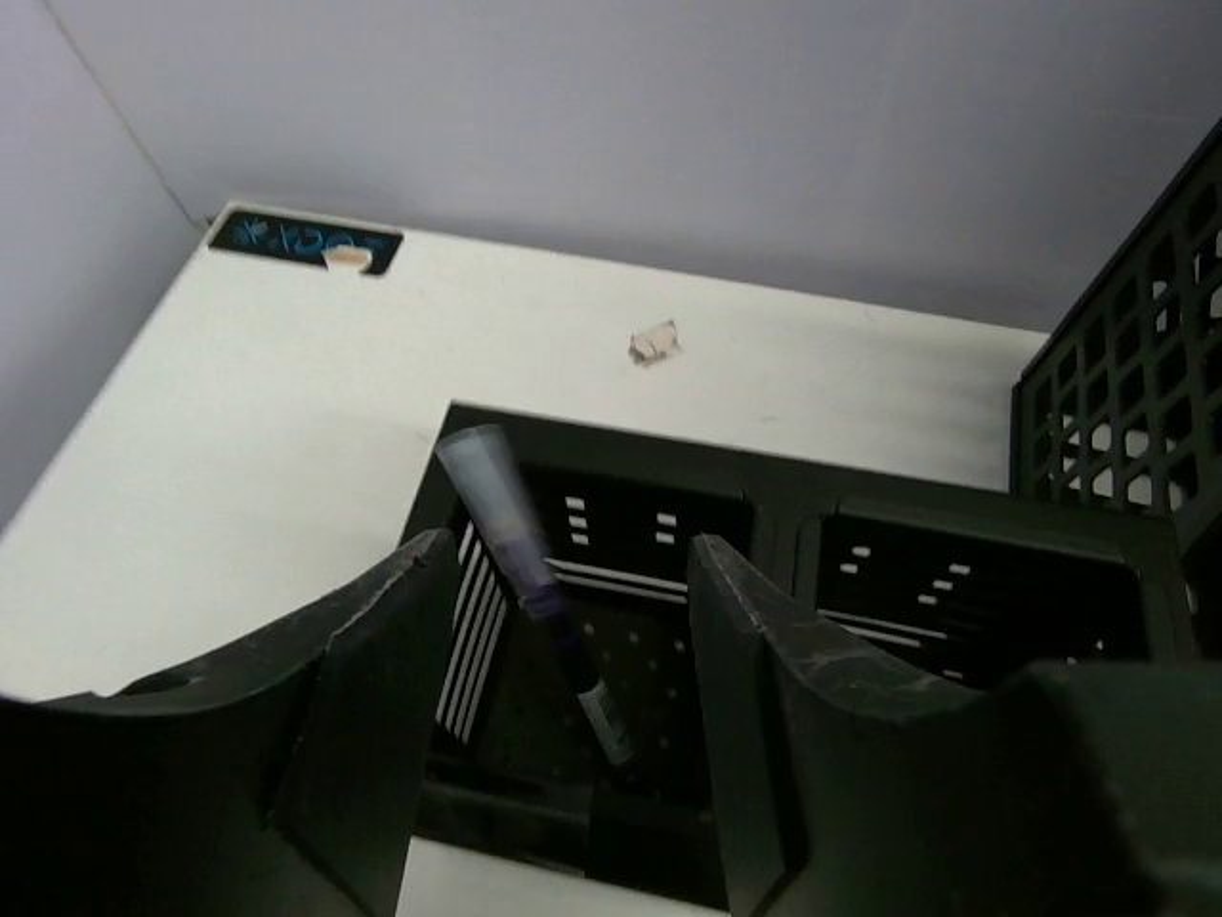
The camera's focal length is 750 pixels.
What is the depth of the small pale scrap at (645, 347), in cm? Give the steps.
Real size: about 2.7 cm
Edges: (629, 354), (677, 335)
Size in pixels = sqrt((677 - 629)^2 + (354 - 335)^2) = 52 px
Depth = focal length * real size / size in pixels = 750 * 2.7 / 52 = 38.9 cm
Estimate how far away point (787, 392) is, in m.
0.363
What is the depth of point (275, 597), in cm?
31.9
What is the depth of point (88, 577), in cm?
32.6
